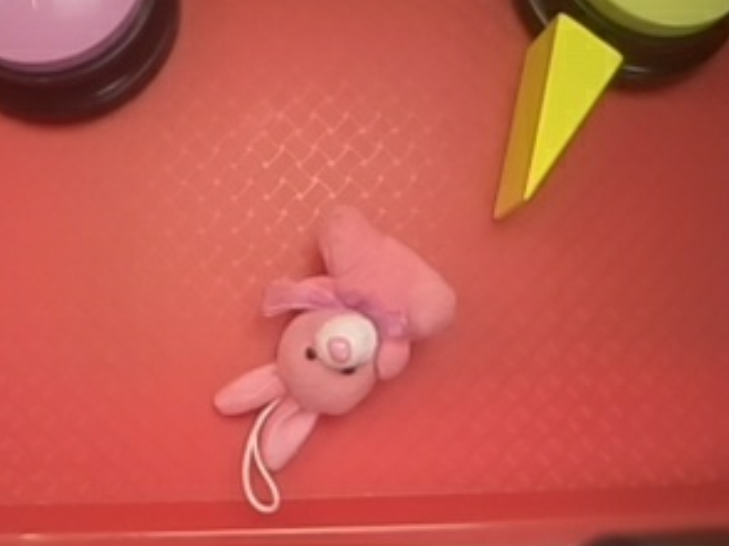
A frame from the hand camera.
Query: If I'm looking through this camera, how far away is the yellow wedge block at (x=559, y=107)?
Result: ~279 millimetres
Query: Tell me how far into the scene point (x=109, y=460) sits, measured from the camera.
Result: ~266 millimetres
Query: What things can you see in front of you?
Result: Pink plush toy, yellow wedge block, two round black-based objects, red tray
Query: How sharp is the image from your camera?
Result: The image is a little soft and blurry, though the main objects are still easy to make out.
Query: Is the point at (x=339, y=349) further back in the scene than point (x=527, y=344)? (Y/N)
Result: N
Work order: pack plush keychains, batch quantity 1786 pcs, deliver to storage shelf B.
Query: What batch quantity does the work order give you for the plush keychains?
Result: The work order gives a batch quantity of 1786 pcs.
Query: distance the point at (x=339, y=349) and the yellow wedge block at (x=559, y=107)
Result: ~106 millimetres
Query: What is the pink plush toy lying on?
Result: The pink plush toy is lying on the red textured tray.
